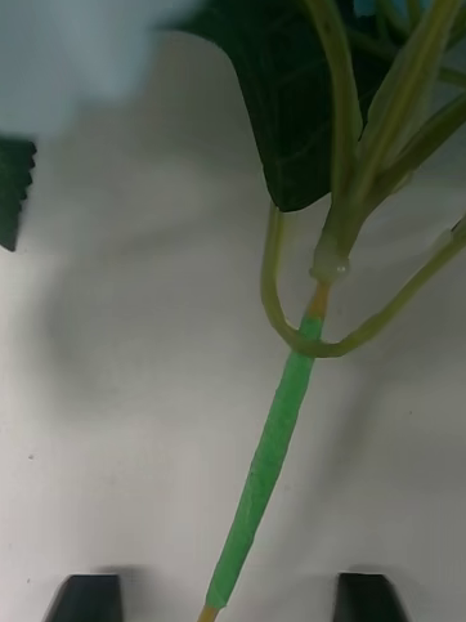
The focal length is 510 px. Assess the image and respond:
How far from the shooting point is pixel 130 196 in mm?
97

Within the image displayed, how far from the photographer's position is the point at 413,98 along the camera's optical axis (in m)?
0.091

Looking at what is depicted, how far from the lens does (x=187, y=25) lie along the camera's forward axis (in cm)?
9.3

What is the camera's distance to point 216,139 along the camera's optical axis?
0.097m

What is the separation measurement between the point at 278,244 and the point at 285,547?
6.1 cm

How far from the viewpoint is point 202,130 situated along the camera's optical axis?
9.7cm

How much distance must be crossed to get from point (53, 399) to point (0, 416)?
0.012 meters

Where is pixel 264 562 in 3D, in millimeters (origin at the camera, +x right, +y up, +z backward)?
(6, -52, -101)

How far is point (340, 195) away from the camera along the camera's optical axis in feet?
0.315

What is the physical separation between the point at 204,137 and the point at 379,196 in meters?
0.035

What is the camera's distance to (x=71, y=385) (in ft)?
0.327

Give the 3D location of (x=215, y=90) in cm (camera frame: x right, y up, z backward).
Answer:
(-0.3, 4.1, -9.6)

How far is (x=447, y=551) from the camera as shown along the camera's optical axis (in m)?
0.100

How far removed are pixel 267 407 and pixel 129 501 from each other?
3.4cm

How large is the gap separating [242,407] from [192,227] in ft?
0.120

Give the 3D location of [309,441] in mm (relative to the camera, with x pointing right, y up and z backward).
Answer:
(15, -26, -99)

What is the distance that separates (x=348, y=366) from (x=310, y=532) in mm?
35

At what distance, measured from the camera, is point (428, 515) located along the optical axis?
0.100m
